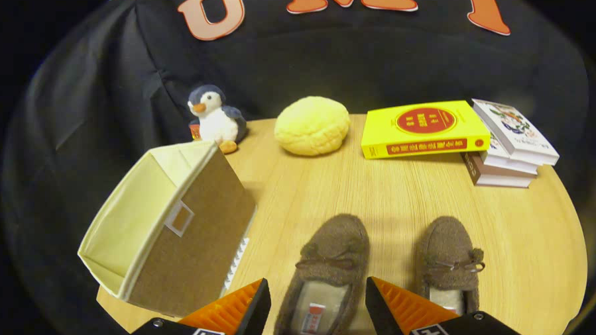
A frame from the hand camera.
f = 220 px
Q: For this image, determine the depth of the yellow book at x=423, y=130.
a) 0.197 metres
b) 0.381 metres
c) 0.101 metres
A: b)
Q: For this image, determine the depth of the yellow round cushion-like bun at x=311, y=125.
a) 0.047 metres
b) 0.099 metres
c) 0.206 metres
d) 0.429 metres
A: d)
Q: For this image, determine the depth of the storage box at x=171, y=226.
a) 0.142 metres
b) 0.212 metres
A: b)
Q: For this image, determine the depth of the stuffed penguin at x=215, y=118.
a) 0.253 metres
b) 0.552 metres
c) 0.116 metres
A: b)
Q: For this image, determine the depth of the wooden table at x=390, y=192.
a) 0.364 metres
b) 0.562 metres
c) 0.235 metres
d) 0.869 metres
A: a)
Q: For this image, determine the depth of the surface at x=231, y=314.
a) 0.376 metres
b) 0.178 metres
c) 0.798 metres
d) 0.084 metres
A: d)
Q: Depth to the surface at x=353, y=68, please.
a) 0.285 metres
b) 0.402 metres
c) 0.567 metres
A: c)
